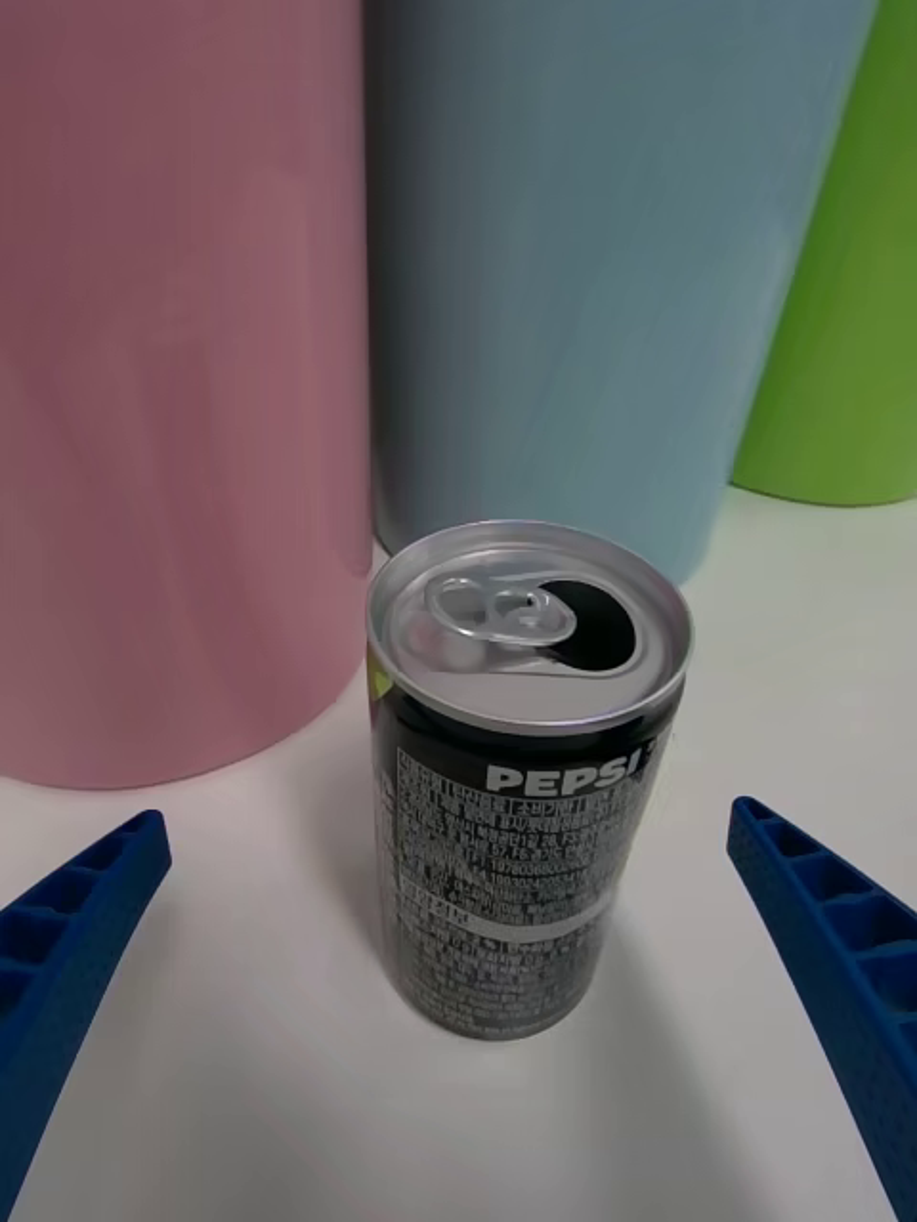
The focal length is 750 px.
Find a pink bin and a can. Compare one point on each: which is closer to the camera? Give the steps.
Pink bin: pixel (186, 516), depth ~ 17.4 cm
Can: pixel (520, 718), depth ~ 10.5 cm
Depths: 10.5 < 17.4
Closer: can
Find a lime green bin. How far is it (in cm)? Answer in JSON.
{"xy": [839, 388], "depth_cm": 32.6}
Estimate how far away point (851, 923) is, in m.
0.114
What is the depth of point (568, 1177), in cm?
14.4
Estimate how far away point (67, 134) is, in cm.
12.3
